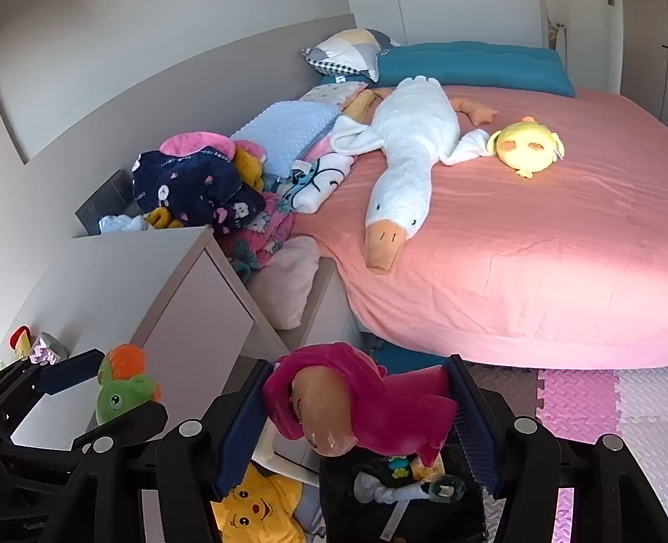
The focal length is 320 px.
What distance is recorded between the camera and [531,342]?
0.699 metres

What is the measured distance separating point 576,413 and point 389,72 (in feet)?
5.533

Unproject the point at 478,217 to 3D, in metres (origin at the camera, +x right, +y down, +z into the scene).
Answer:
(0.321, -0.122, 0.658)

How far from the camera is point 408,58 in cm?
138.2

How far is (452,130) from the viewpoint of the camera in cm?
82.8

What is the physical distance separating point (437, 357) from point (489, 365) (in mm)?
169

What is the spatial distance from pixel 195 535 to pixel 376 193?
0.683 meters

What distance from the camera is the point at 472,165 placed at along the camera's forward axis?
803 millimetres

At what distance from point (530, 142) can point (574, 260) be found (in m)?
0.356

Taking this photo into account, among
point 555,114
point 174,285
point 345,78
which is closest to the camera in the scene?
point 174,285

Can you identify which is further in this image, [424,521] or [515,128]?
[515,128]

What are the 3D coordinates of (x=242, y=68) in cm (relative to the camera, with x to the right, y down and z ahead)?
(-36.5, -78.3, 102.6)

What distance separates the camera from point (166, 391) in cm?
30.5

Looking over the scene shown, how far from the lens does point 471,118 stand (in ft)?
3.253

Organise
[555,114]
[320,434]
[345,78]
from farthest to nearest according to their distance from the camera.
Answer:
[345,78]
[555,114]
[320,434]

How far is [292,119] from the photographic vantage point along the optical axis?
0.917 metres

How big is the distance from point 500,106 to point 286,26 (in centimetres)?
108.1

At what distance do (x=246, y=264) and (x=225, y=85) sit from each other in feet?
2.456

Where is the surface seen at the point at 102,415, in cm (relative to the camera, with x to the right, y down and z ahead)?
(-12.6, 7.4, 12.5)

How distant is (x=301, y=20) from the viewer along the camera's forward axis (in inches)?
52.94

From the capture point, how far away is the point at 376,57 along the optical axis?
1.449m

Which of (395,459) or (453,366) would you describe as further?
(395,459)

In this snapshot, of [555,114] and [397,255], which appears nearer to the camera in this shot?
[397,255]
